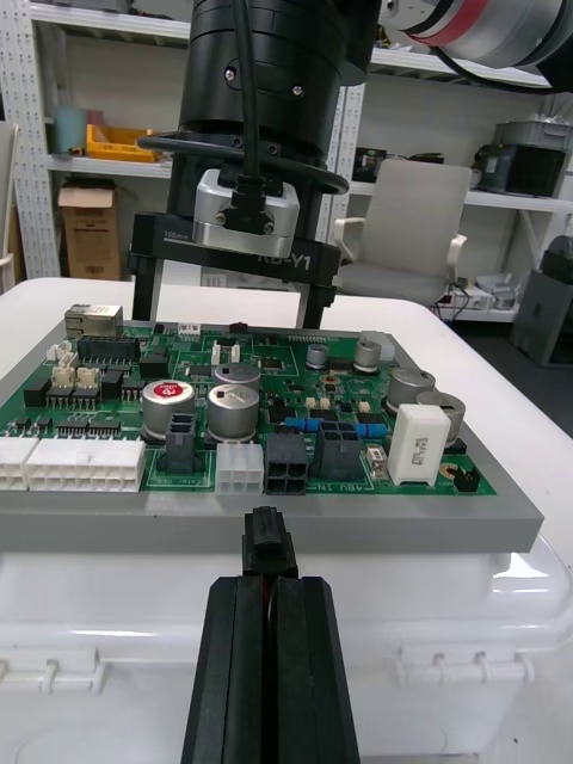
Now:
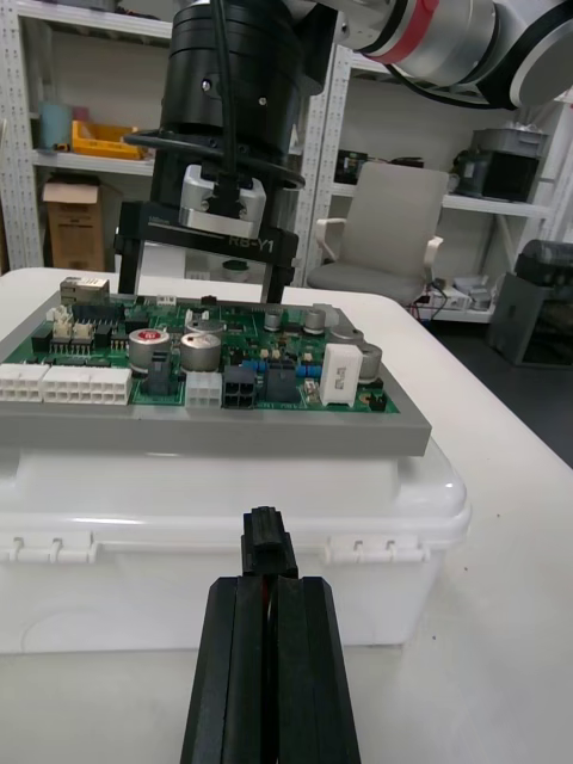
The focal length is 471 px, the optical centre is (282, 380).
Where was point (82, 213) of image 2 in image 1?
[98, 217]
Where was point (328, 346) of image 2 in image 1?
[404, 408]
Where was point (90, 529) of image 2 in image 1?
[94, 645]
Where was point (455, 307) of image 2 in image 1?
[478, 306]
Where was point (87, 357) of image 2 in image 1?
[92, 413]
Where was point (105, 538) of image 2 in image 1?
[114, 656]
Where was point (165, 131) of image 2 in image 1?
[183, 131]
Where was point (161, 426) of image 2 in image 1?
[185, 525]
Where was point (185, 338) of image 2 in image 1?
[214, 392]
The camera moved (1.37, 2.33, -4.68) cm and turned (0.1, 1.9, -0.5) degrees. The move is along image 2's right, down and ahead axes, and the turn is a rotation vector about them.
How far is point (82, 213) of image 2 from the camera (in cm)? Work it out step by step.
Same point in image 1: (98, 217)
Lens distortion: small
Without the rotation = (98, 217) rotated by (-0.1, -1.9, 0.5) degrees = (81, 214)
Parallax in x = 81 - 82 = -1 px, too small to triangulate
Depth by eye ≈ 228.6 cm
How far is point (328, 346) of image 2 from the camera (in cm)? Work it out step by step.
Same point in image 1: (404, 408)
Lens distortion: small
Without the rotation = (404, 408) rotated by (-0.1, -1.9, 0.5) degrees = (387, 410)
Parallax in y = 410 - 346 = 64 px
Pixels from centre = 410 - 380 = 30 px
Depth = (focal length * move down - pixels from centre * move ahead) / parallax = (471 * 2.33 - 30 * (-4.68)) / 64 = (1097.43 - (-140.4)) / 64 = 1237.83 / 64 = 19.3 cm
